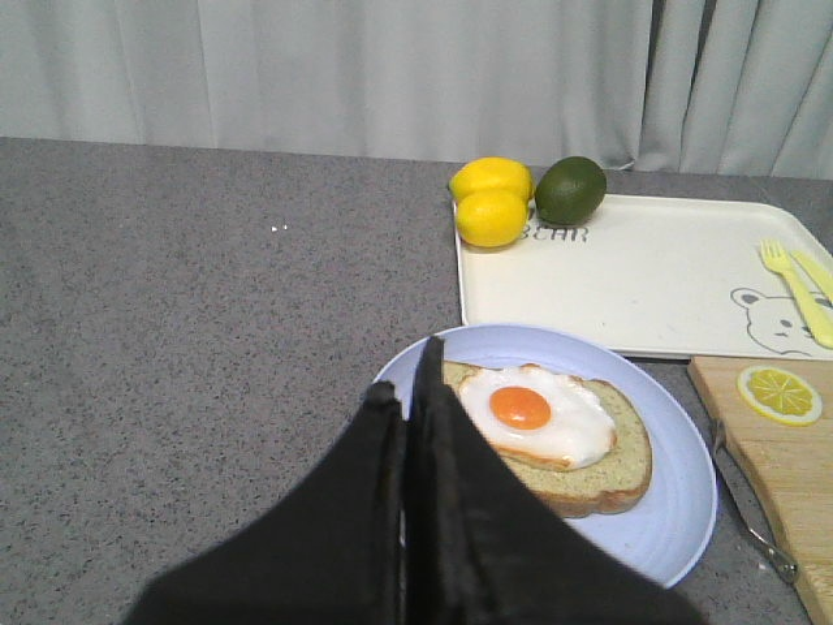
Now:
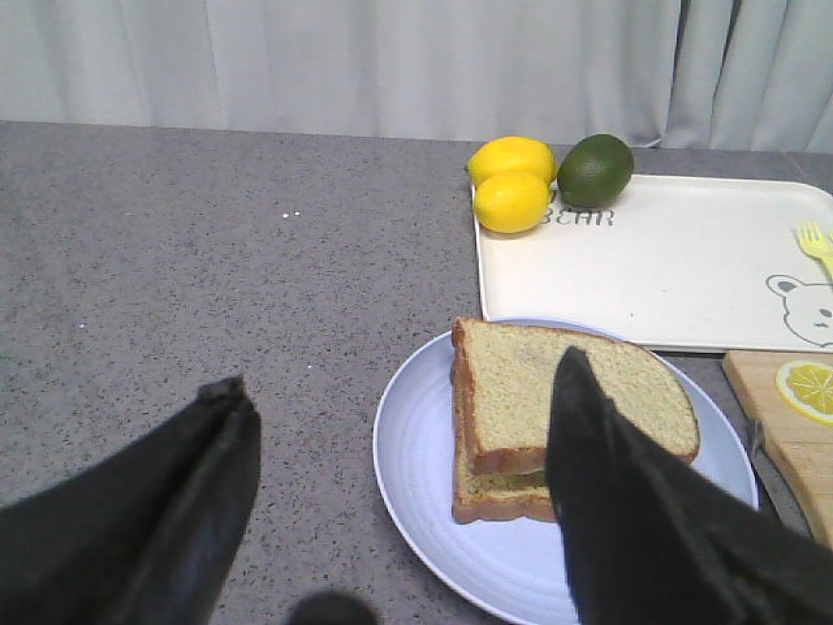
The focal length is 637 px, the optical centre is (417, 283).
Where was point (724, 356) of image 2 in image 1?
[689, 362]
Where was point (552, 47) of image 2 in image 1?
[530, 74]
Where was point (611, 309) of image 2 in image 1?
[584, 318]
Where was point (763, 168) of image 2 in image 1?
[730, 190]
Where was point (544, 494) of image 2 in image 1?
hidden
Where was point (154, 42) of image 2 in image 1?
[149, 63]
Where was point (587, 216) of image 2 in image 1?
[563, 233]
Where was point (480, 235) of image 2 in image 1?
[461, 248]
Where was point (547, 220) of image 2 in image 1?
[524, 236]
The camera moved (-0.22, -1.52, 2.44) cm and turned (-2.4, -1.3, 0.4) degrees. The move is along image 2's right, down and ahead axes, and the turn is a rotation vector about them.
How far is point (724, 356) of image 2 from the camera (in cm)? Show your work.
Match in image 1: (689, 362)
Lens distortion: small
With the camera's turn undone = (689, 362) rotated by (2.4, 1.3, -0.4) degrees = (706, 334)
Shift in y = 334 - 356 = -22 px
Pixels from centre = 334 - 283 = 51 px
Depth = (focal length · move down - pixels from centre · move ahead) / shift = (637 · (-1.52) - 51 · 2.44) / (-22) = (-968.24 - 124.44) / (-22) = -1092.68 / (-22) = 49.7 cm
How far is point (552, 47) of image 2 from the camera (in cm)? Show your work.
Match in image 1: (530, 74)
Lens distortion: small
With the camera's turn undone = (530, 74) rotated by (2.4, 1.3, -0.4) degrees = (545, 42)
Shift in x = 545 - 552 = -7 px, too small to triangulate
Estimated depth ≈ 70.2 cm
